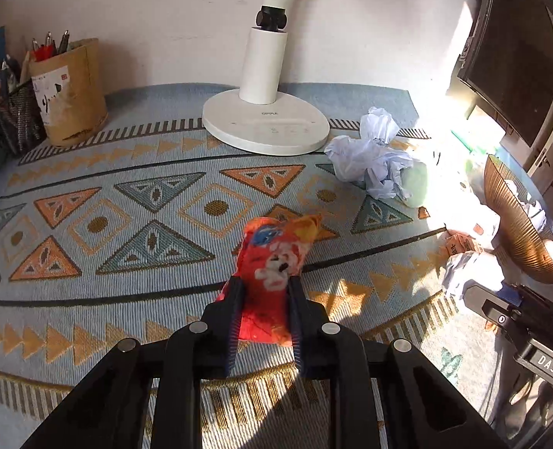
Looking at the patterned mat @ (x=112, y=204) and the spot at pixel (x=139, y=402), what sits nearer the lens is the spot at pixel (x=139, y=402).
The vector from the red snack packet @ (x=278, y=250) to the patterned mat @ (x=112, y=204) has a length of 143 millimetres.
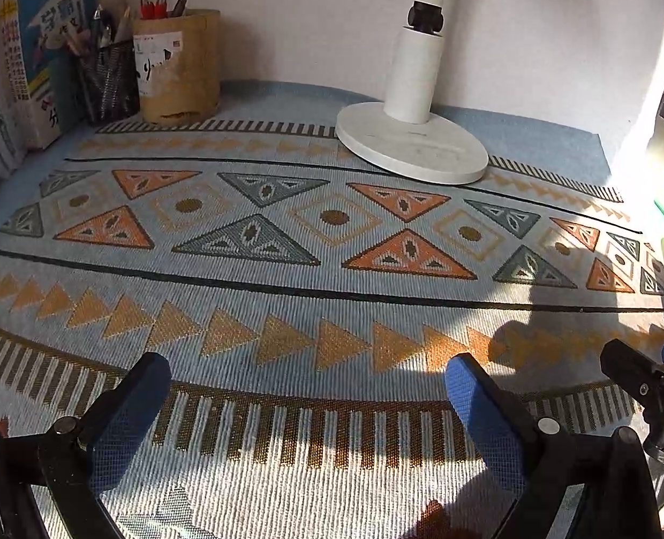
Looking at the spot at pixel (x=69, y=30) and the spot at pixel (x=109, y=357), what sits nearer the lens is the spot at pixel (x=109, y=357).
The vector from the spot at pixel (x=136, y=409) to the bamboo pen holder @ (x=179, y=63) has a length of 298 millimetres.
